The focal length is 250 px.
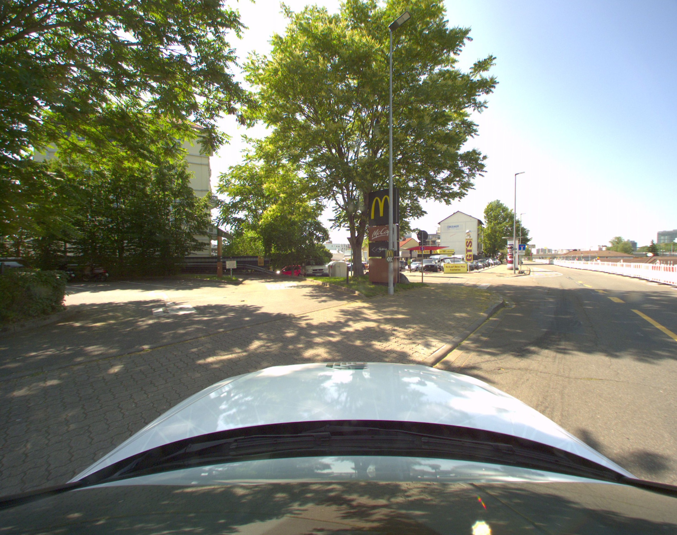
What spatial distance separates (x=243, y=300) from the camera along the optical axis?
28.8 ft

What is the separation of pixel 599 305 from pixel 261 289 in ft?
41.1

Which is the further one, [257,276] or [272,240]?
[272,240]

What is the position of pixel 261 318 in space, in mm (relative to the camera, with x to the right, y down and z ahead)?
(-1872, 1190, 5784)

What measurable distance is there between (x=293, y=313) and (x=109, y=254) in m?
17.3

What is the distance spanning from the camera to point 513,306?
28.0ft

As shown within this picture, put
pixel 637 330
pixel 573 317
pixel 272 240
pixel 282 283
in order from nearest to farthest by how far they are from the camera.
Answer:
pixel 637 330
pixel 573 317
pixel 282 283
pixel 272 240

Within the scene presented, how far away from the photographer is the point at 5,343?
4.09 m

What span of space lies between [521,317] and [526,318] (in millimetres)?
114

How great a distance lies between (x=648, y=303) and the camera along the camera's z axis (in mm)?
8091

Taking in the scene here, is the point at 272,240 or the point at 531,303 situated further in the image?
the point at 272,240

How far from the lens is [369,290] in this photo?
9.89 m

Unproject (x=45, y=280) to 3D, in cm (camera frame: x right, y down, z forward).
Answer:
(-673, 32, 573)

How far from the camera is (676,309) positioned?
7.20 metres

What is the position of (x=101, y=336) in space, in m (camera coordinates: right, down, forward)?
(-4.25, 1.22, 4.44)

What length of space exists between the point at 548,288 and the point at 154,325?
16.2 metres

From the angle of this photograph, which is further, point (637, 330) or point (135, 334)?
point (637, 330)

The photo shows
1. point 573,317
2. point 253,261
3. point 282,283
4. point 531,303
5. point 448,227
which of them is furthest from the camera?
point 448,227

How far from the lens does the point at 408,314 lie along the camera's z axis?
21.5 ft

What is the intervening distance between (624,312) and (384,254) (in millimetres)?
7001

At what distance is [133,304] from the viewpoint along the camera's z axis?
8.09m

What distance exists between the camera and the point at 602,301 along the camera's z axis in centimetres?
873

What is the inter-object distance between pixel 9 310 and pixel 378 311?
25.3 ft
